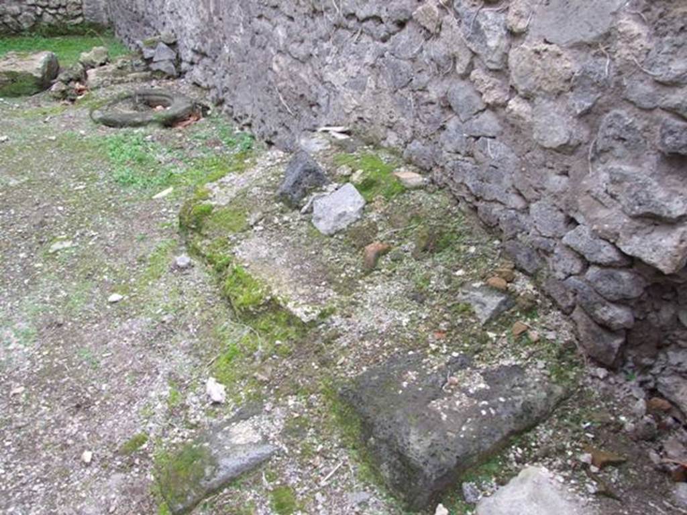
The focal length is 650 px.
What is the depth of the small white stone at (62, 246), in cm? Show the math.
Edges: (48, 250), (73, 242)
Physical span: about 13.5 cm
Apparent span = sqrt((73 - 48)^2 + (250 - 242)^2) = 26 px
Distance = focal length * physical span / apparent span = 650 * 13.5 / 26 = 337.5 cm
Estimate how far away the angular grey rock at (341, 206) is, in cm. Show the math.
Edges: (312, 223), (364, 198)
Physical span: about 25.0 cm
Apparent span = sqrt((364 - 312)^2 + (223 - 198)^2) = 58 px
Distance = focal length * physical span / apparent span = 650 * 25.0 / 58 = 280.2 cm
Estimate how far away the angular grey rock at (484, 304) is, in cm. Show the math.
Edges: (468, 284), (497, 316)
Physical span: about 15.1 cm
Apparent span = sqrt((497 - 468)^2 + (316 - 284)^2) = 43 px
Distance = focal length * physical span / apparent span = 650 * 15.1 / 43 = 228.3 cm
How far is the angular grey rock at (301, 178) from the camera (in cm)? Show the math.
Edges: (277, 197), (316, 161)
Physical span: about 24.6 cm
Apparent span = sqrt((316 - 277)^2 + (197 - 161)^2) = 53 px
Distance = focal length * physical span / apparent span = 650 * 24.6 / 53 = 301.7 cm
